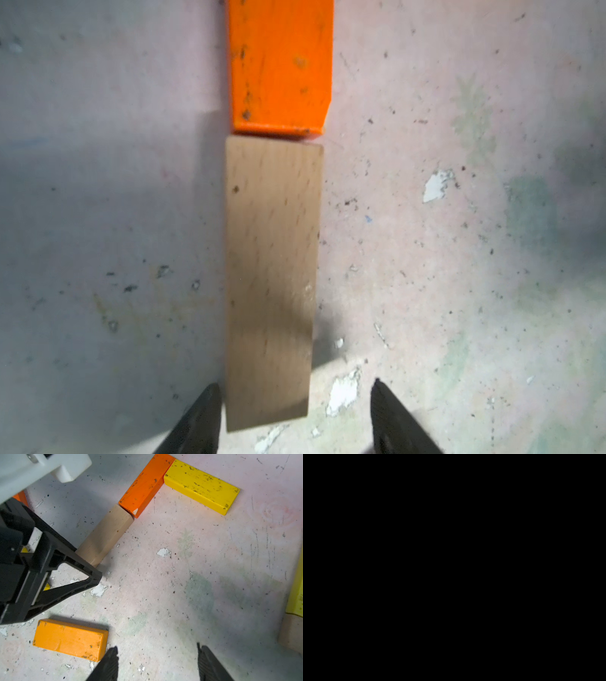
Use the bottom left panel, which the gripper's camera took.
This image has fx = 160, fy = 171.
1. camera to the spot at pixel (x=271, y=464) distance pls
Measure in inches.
7.6
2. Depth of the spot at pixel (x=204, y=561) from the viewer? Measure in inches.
7.4
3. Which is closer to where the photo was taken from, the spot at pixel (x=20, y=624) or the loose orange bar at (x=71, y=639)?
loose orange bar at (x=71, y=639)
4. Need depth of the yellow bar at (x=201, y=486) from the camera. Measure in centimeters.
19.1
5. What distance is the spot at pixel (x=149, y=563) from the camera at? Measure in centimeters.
20.0
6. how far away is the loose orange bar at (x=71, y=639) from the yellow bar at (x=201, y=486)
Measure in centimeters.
23.0
